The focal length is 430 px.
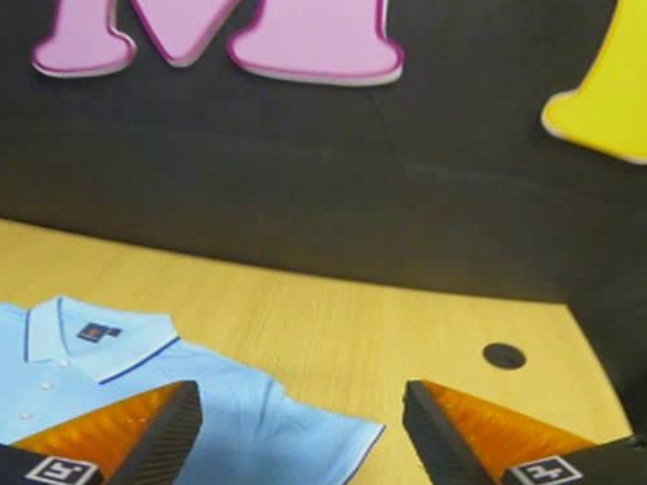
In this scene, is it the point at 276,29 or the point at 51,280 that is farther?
the point at 51,280

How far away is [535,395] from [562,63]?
42.9 centimetres

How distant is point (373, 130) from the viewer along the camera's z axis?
42.3cm

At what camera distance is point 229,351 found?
1.458ft

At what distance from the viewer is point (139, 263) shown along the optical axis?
56.5cm

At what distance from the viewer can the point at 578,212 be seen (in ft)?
1.55

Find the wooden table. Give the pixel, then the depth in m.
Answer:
(366, 332), 0.512 m

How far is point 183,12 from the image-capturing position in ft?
1.11

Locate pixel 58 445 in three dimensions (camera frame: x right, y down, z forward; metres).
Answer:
(-0.070, 0.063, 0.083)

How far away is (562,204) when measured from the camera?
0.47m

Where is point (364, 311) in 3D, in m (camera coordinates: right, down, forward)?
(0.055, 0.105, 0.550)

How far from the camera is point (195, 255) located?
0.59 m

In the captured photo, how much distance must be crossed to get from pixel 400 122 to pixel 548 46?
0.615 feet

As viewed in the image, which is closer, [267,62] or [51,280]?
[267,62]

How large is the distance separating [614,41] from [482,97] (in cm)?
17.7

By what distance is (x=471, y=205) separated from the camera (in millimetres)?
486

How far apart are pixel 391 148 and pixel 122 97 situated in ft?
1.03

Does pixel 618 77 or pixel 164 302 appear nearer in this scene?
pixel 618 77

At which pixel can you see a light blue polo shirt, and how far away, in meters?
[13,371], 0.321 meters
